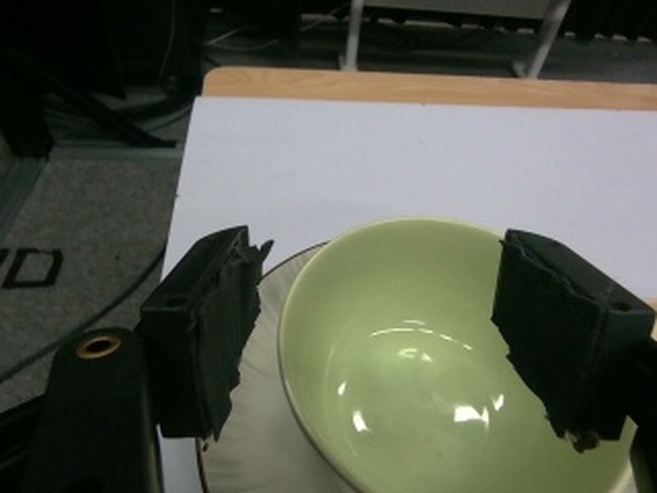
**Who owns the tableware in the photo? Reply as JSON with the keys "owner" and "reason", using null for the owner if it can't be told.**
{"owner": null, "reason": "The photo doesn't show who owns it."}

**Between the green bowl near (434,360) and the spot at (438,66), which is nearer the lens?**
the green bowl near (434,360)

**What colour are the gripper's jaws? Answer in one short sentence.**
The gripper's jaws are black.

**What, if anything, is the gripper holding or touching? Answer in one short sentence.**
The open jaws are on either side of a green bowl, but it isn't clear whether they are touching it.

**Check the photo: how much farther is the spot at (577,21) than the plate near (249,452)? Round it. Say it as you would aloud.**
one hundred ninety centimetres

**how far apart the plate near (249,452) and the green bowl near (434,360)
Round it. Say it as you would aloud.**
nine centimetres

